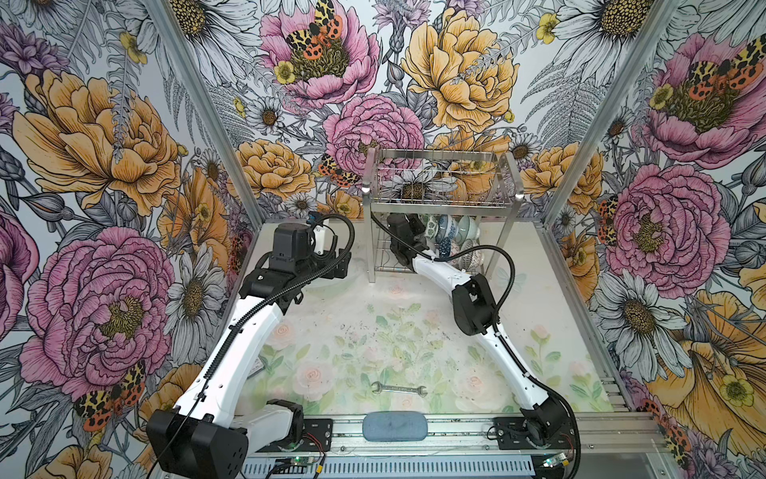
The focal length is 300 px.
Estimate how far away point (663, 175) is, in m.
0.755
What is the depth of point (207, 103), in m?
0.873
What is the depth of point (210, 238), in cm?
93.4
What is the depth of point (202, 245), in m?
0.897
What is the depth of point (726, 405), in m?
0.621
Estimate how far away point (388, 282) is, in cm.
104.6
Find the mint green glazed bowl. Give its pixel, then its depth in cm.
(467, 228), 105.1 cm
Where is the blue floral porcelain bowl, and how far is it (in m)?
(452, 224), 1.053 m
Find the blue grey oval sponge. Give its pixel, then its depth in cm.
(377, 426), 74.5 cm
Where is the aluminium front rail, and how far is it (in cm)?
(601, 433), 78.3 cm
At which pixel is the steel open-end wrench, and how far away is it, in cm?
(380, 386), 82.3 cm
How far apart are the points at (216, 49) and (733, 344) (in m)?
1.361
